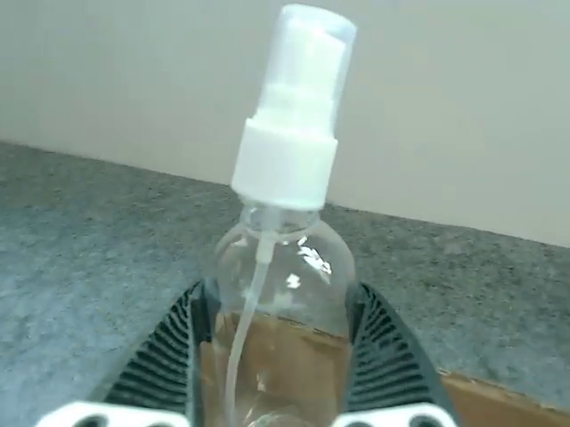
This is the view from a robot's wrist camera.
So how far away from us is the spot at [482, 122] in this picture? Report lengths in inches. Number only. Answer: 9.5
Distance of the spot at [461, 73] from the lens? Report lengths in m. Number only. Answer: 0.234
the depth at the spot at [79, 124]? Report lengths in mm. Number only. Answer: 385
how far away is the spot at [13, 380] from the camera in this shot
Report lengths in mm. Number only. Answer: 177
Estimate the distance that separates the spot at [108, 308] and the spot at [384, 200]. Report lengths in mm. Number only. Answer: 192
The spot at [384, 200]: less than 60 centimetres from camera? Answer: Yes.
